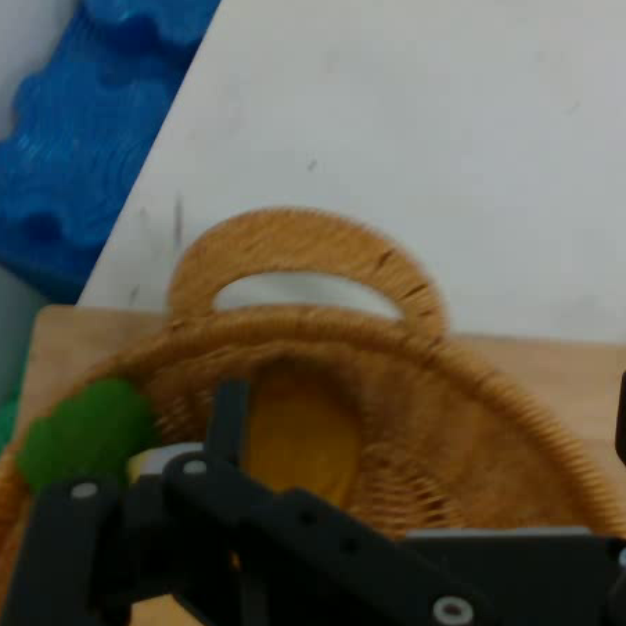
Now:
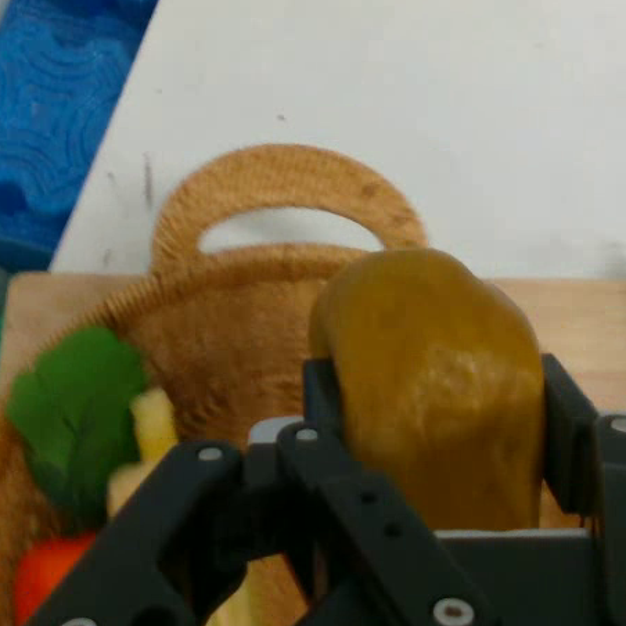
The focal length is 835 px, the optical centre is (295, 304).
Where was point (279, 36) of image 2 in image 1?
[316, 83]
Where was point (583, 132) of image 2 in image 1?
[621, 192]
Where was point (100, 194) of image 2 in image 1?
[131, 234]
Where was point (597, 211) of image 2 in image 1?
out of view
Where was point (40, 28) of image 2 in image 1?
[86, 63]
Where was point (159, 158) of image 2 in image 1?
[191, 201]
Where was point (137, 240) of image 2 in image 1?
[164, 281]
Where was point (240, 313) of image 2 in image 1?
[256, 368]
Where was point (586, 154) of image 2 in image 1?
[623, 215]
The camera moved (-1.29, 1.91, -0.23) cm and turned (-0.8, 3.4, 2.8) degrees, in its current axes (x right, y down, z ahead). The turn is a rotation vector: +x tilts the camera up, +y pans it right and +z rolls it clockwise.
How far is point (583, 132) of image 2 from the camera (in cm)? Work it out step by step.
Same point in image 1: (621, 192)
Lens distortion: small
Corrected for the turn = (621, 192) rotated by (0.8, -3.4, -2.8) degrees = (560, 168)
Shift in y = 168 - 132 = 36 px
Pixels from centre = 168 - 304 = -136 px
Depth = (focal length · move down - pixels from centre · move ahead) / shift = (835 · 1.91 - (-136) · (-0.23)) / 36 = (1594.85 - 31.28) / 36 = 1563.57 / 36 = 43.4 cm
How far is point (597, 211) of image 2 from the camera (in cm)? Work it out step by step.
Same point in image 1: out of view, so can't triangulate
Estimated depth ≈ 42.3 cm
